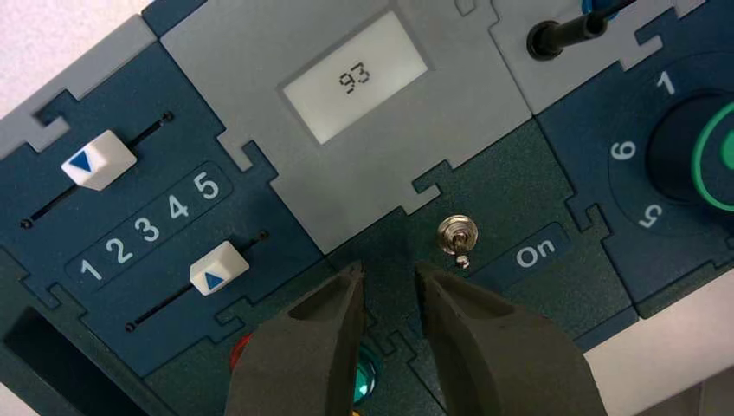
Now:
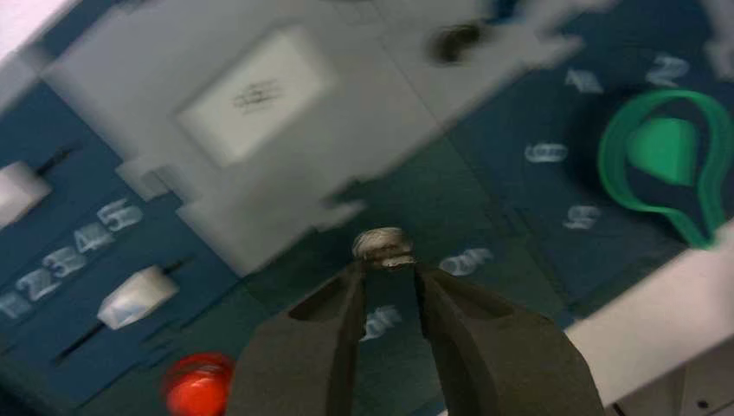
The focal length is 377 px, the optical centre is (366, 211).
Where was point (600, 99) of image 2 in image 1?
[684, 101]
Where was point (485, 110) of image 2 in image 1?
[577, 106]
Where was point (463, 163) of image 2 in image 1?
[550, 156]
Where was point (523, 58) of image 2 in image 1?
[619, 58]
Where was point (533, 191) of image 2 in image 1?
[613, 187]
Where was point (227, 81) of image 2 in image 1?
[336, 58]
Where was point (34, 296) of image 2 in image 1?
[121, 258]
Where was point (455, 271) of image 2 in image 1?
[531, 262]
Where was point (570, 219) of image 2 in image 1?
[647, 218]
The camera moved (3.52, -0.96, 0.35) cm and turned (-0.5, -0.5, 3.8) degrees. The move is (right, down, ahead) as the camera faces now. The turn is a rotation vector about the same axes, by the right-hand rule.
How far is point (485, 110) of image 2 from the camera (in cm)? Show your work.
In image 1: (577, 106)
Lens distortion: small
Without the rotation = (577, 106) rotated by (0.5, 0.5, -3.8) degrees = (574, 88)
Disparity in x = 574 - 485 = 89 px
Pixels from centre = 574 - 366 = 208 px
Depth = (focal length * move right - pixels from centre * move ahead) / disparity = (377 * 3.52 - 208 * 0.35) / 89 = (1327.04 - 72.8) / 89 = 1254.24 / 89 = 14.1 cm
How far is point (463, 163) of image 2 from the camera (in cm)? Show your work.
In image 1: (550, 156)
Lens distortion: small
Without the rotation = (550, 156) rotated by (0.5, 0.5, -3.8) degrees = (550, 140)
Disparity in x = 550 - 463 = 87 px
Pixels from centre = 550 - 366 = 184 px
Depth = (focal length * move right - pixels from centre * move ahead) / disparity = (377 * 3.52 - 184 * 0.35) / 87 = (1327.04 - 64.4) / 87 = 1262.64 / 87 = 14.5 cm
